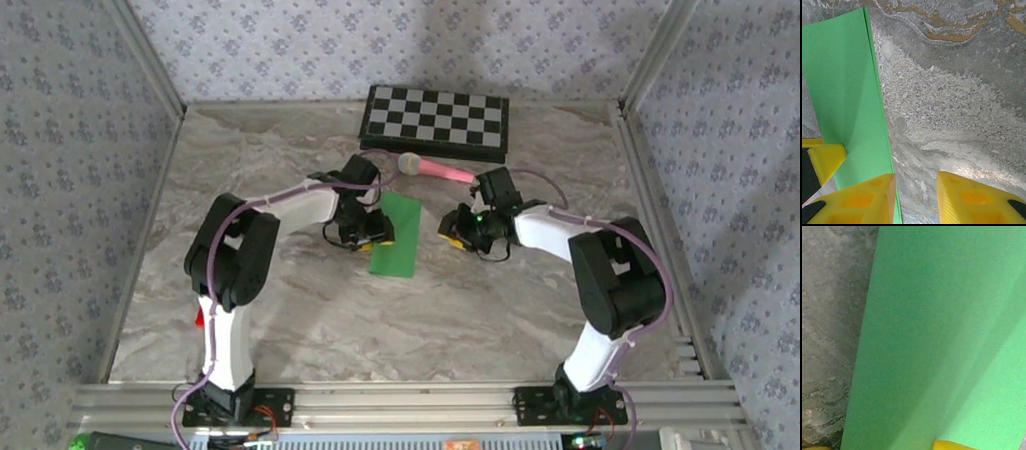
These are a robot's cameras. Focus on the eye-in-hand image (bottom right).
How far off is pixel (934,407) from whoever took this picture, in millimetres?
Around 96 millimetres

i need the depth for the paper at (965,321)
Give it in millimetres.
Around 91 millimetres

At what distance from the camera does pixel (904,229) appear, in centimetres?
Around 7.1 centimetres

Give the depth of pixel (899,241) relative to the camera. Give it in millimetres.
Around 72 millimetres

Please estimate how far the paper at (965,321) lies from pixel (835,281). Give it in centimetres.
Around 4.2 centimetres

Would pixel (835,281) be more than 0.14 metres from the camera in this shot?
No

